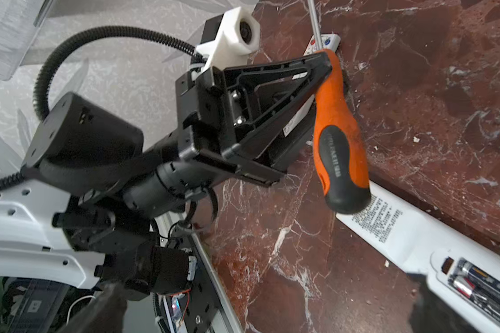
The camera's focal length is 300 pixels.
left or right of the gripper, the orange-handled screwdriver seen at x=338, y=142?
Right
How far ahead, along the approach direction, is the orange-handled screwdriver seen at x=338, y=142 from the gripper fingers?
89mm
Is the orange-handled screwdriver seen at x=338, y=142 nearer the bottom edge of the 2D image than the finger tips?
No
